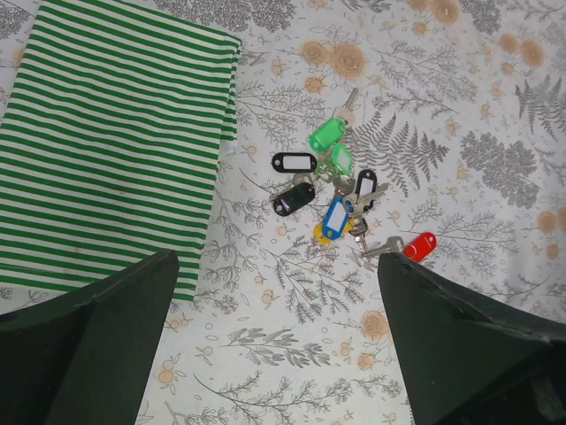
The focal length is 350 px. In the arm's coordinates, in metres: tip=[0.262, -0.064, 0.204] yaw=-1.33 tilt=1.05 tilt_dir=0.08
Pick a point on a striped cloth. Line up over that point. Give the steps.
Striped cloth: at (120, 114)
Going straight down, the gripper lands at: (226, 266)
Error right in the picture ≈ -0.103 m
Error up in the picture ≈ 0.140 m
Picture right, in the arm's axes = (cos(yaw), sin(yaw)) = (cos(-1.33), sin(-1.33)) = (0.238, -0.971)
Picture up, in the arm's axes = (-sin(yaw), cos(yaw)) = (0.971, 0.238)
Move = error right × picture right + error up × picture up = -0.103 × (0.238, -0.971) + 0.140 × (0.971, 0.238) = (0.111, 0.133) m
Goal = tip + move = (0.262, -0.064) + (0.111, 0.133) = (0.373, 0.069) m
Distance to move = √(0.111² + 0.133²) = 0.173 m
Already lined up (within 0.02 m)? 0.173 ≥ 0.02, so no
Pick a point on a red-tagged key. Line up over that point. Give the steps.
Red-tagged key: at (423, 245)
Going straight down, the gripper lands at: (226, 266)
Error right in the picture ≈ 0.219 m
Error up in the picture ≈ 0.023 m
Picture right, in the arm's axes = (cos(yaw), sin(yaw)) = (cos(-1.33), sin(-1.33)) = (0.238, -0.971)
Picture up, in the arm's axes = (-sin(yaw), cos(yaw)) = (0.971, 0.238)
Move = error right × picture right + error up × picture up = 0.219 × (0.238, -0.971) + 0.023 × (0.971, 0.238) = (0.074, -0.207) m
Goal = tip + move = (0.262, -0.064) + (0.074, -0.207) = (0.336, -0.271) m
Distance to move = √(0.074² + (-0.207)²) = 0.220 m
Already lined up (within 0.02 m)? 0.220 ≥ 0.02, so no
